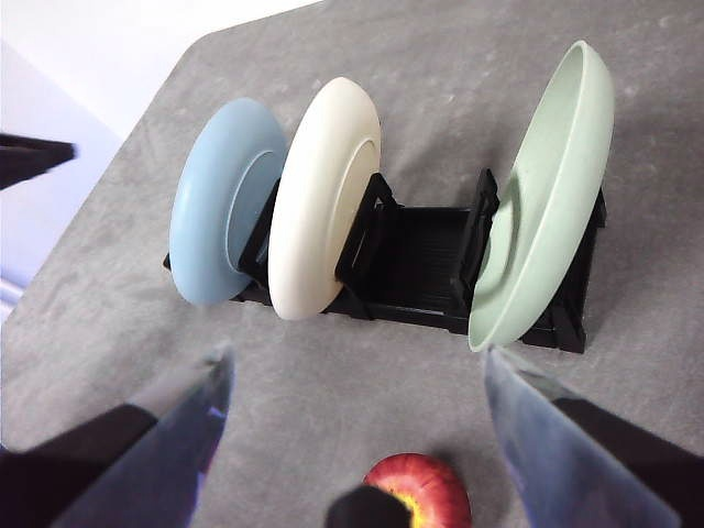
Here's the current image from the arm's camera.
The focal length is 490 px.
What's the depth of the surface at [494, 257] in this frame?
~15.7 inches.
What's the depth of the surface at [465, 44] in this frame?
~22.9 inches.
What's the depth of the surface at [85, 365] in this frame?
~24.6 inches.
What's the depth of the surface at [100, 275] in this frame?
~28.3 inches.
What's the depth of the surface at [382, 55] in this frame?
~25.7 inches.
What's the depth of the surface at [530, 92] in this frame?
~19.5 inches.
